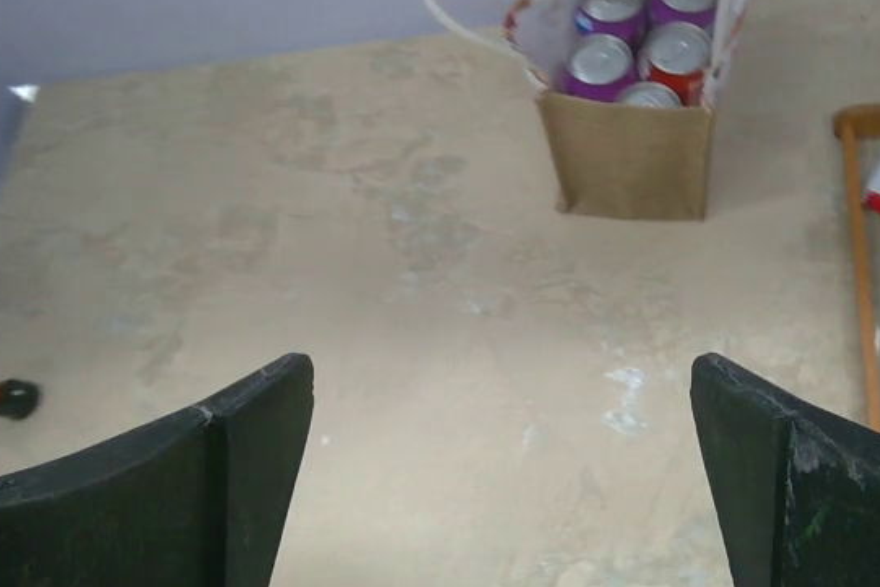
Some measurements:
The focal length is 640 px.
the canvas bag at column 628, row 161 L-R distance from jaws: right 103 millimetres
tool tip to the purple can at column 602, row 70: 447 millimetres
the canvas bag at column 628, row 161 offset from fingertips along pointing direction: 342 millimetres
